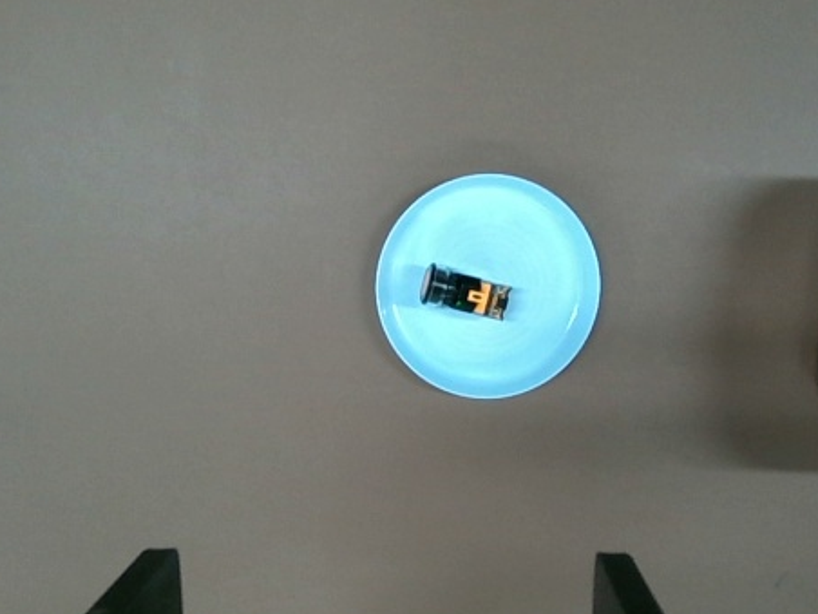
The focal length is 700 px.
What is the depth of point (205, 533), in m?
0.616
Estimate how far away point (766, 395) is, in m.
0.616
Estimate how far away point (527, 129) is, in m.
0.583
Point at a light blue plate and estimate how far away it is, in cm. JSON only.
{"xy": [504, 229], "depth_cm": 58.8}
